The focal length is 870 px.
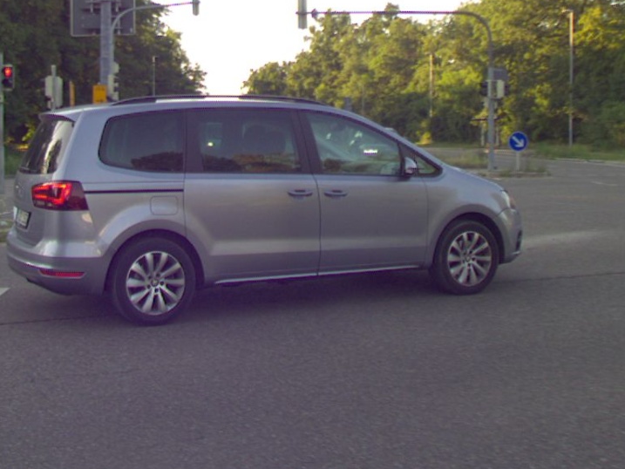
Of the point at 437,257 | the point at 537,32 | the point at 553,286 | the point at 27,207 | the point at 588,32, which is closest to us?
the point at 27,207

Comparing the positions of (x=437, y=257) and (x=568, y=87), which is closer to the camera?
(x=437, y=257)

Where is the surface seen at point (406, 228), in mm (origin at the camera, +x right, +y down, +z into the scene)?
(775, -62, 7539)

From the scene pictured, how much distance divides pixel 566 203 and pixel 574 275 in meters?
9.36

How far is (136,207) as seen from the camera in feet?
20.9

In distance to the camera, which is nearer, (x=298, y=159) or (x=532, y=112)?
(x=298, y=159)

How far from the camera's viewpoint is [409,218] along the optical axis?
7.69 m

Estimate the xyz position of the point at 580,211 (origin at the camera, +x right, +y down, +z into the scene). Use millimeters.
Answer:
(4693, -450, 16272)

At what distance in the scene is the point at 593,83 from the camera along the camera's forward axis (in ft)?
208

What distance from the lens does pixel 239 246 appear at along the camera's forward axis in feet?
22.3

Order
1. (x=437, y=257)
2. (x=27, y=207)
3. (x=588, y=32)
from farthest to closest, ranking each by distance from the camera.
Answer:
(x=588, y=32)
(x=437, y=257)
(x=27, y=207)

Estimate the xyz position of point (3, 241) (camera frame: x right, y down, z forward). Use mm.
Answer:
(-2178, 59, 5948)

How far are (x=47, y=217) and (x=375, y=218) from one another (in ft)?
9.03

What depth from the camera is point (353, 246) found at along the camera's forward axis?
24.0 feet

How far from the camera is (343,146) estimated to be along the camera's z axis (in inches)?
291

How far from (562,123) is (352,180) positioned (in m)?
65.0

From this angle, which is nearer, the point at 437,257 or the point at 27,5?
the point at 437,257

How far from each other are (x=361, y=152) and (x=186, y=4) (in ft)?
67.7

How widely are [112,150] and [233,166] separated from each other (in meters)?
0.94

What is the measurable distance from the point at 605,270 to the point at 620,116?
5481 centimetres

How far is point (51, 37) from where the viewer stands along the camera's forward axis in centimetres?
5733

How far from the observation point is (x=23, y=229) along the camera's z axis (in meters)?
6.01

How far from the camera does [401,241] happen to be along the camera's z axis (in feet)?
25.0
